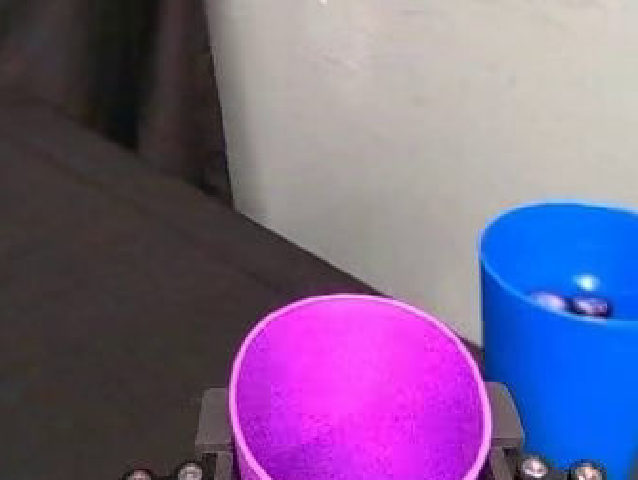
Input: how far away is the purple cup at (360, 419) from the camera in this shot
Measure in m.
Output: 0.180 meters.
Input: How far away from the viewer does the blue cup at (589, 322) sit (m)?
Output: 0.187 meters.
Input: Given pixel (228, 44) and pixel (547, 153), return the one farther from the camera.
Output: Pixel (228, 44).
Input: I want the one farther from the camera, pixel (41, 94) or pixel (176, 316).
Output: Pixel (41, 94).
